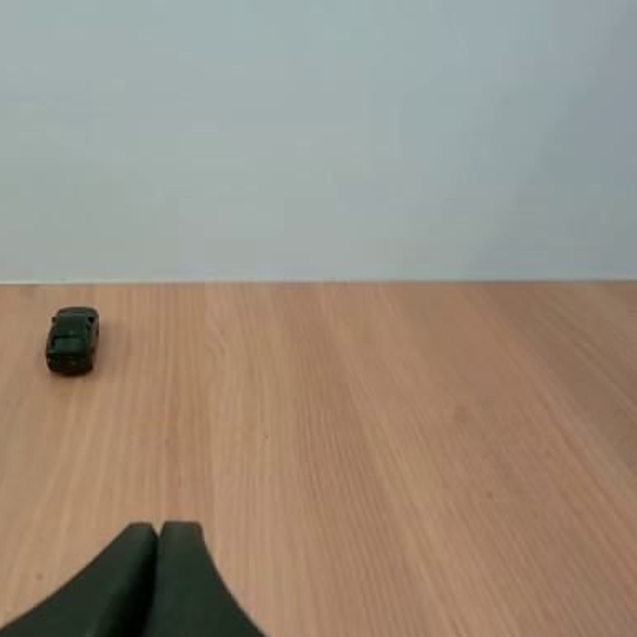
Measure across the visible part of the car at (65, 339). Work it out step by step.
Real size ≈ 2.9 cm
Endpoints: (46, 338), (95, 343)
Size in pixels = √((95 − 46)² + (343 − 338)²) = 49 px
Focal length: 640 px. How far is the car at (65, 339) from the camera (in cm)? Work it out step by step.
Depth = focal length × real size ÷ size in pixels = 640 × 2.9 ÷ 49 = 37.9 cm
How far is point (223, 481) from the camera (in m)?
0.314
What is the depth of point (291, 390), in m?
0.377
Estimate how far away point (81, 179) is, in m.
0.437
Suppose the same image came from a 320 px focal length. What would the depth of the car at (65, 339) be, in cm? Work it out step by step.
Depth = focal length × real size ÷ size in pixels = 320 × 2.9 ÷ 49 = 18.9 cm
